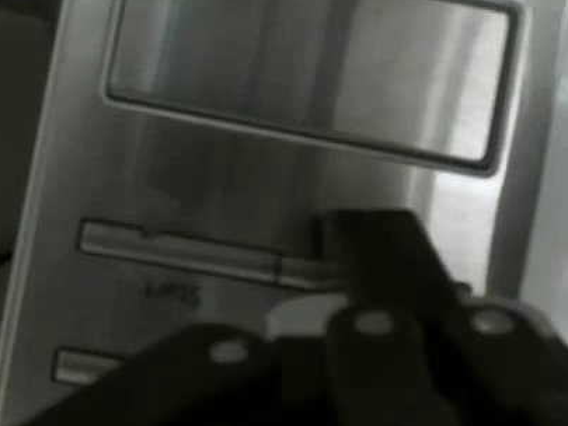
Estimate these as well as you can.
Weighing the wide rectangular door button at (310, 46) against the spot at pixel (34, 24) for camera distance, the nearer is the wide rectangular door button at (310, 46).
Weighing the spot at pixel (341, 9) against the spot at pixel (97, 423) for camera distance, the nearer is the spot at pixel (97, 423).
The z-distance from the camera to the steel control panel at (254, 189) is 172 mm.
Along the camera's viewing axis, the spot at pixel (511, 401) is 112 mm out.
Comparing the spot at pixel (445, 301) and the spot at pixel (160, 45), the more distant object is the spot at pixel (160, 45).
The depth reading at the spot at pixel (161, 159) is 168 mm.
